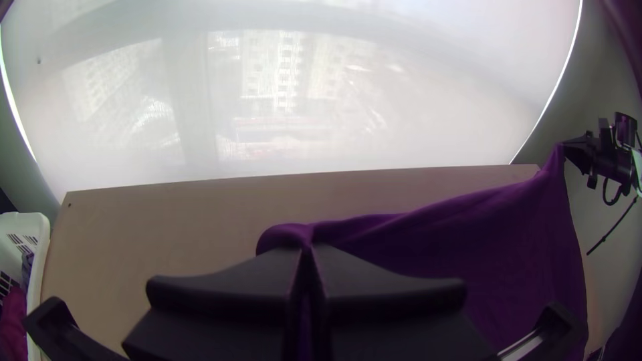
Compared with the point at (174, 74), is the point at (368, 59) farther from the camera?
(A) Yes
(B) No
(A) Yes

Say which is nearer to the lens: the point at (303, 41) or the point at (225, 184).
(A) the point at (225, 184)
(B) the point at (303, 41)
(A) the point at (225, 184)

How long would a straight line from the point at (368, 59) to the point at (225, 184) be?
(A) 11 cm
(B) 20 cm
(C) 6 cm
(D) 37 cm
(D) 37 cm

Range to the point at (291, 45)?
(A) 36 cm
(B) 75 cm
(A) 36 cm

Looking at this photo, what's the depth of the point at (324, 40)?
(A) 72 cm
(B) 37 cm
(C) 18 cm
(B) 37 cm

